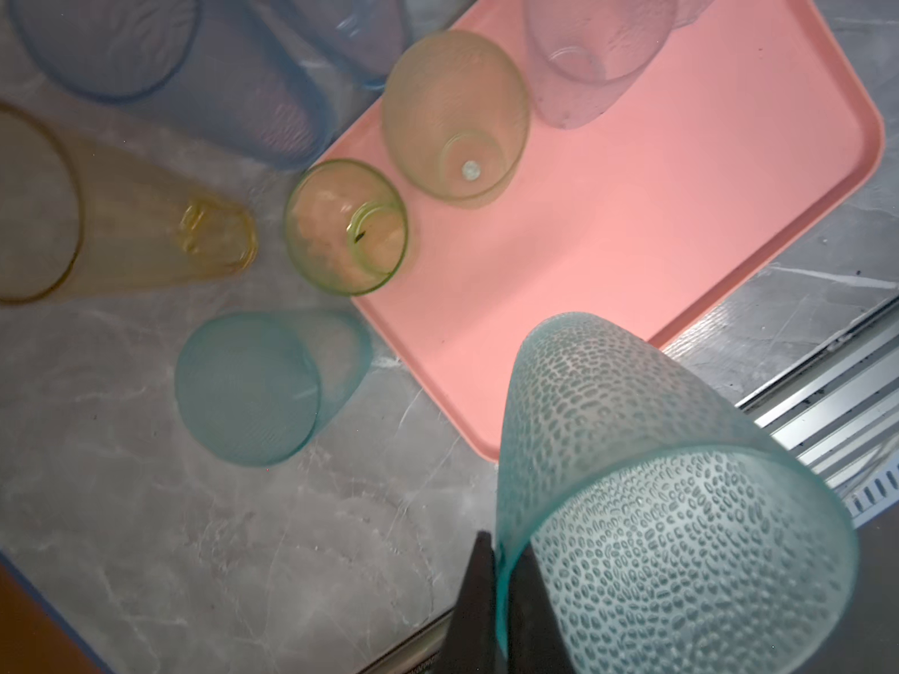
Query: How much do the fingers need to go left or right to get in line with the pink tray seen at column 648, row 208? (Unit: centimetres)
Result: Right: 11.1cm
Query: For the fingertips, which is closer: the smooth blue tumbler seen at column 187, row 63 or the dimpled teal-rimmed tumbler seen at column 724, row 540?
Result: The dimpled teal-rimmed tumbler
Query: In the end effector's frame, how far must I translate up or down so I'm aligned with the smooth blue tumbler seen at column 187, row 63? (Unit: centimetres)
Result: Up: 11.1cm
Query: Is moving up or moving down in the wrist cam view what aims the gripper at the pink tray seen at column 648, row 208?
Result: Up
